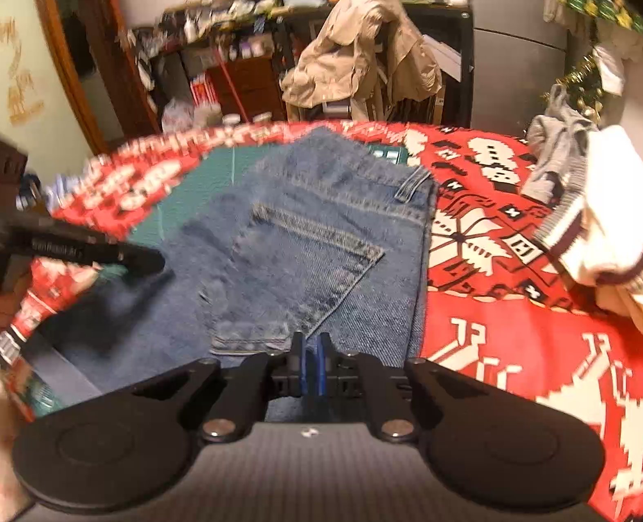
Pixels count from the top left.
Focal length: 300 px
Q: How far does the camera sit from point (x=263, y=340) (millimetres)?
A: It's roughly 182 millimeters from the lens.
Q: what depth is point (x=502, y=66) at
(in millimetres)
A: I'd say 1023 millimeters.
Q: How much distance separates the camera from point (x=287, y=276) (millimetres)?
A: It's about 214 millimeters away.
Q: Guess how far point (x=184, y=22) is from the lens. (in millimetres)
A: Point (x=184, y=22) sits about 1458 millimeters away.
